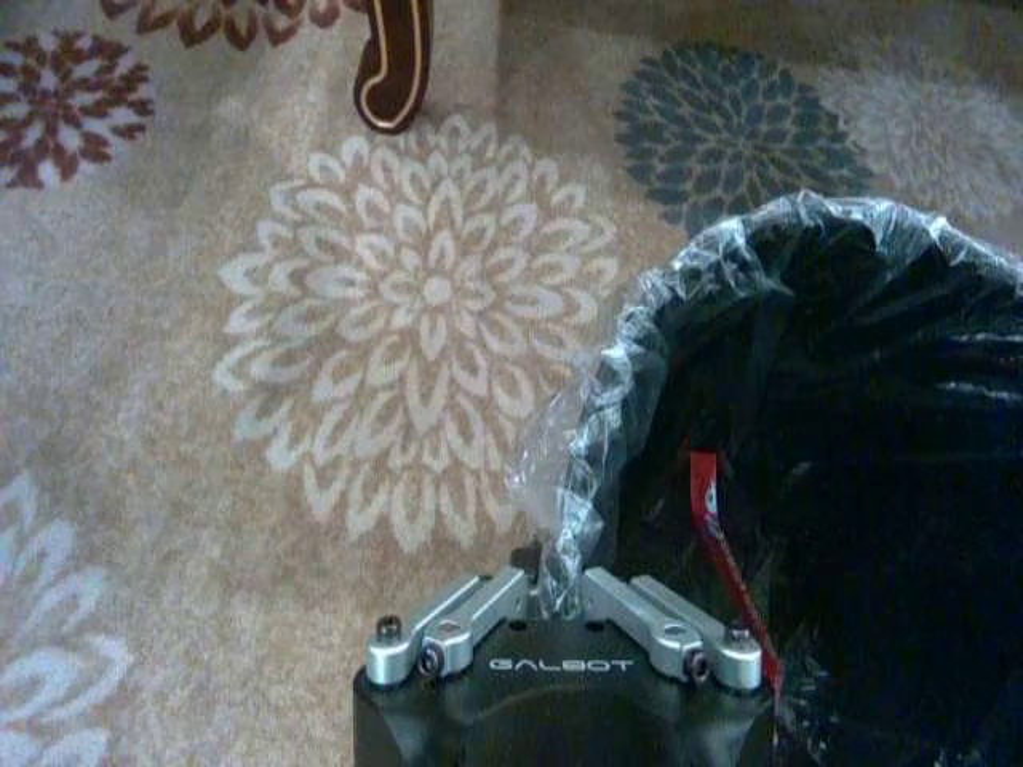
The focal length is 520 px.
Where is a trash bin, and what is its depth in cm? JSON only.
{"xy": [828, 344], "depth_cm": 23.1}
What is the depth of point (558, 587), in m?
0.162
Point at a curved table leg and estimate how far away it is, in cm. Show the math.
Location: (392, 75)
Edge pixels: (360, 66), (429, 66)
Size in pixels = 429 - 360 = 69 px
Physical size: about 8.3 cm
Depth = focal length * physical size / size in pixels = 520 * 8.3 / 69 = 62.6 cm
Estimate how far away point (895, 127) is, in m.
0.773
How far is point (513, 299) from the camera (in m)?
0.570
